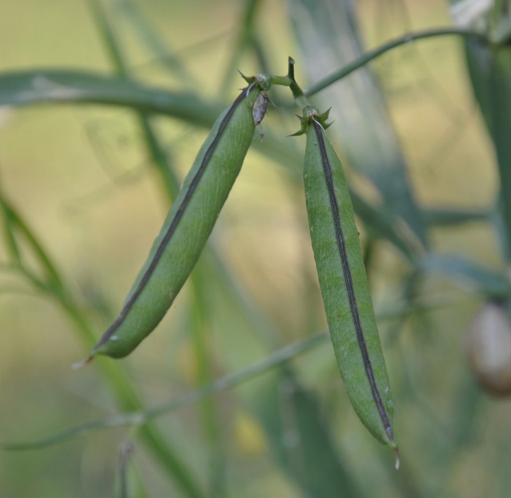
<question>What would a ruler say the slender seed pod at (344,281) is, lengthwise in cm? Roughly is fine. Tell me briefly.</question>
<answer>The real-world length of the slender seed pod at (344,281) comes to approximately 6 cm.</answer>
<question>Where along the depth axis is the slender seed pod at (344,281), counting from the camera in cm? Roughly is fine. Tell me briefly.</question>
<answer>The slender seed pod at (344,281) is at a depth of 19 cm.</answer>
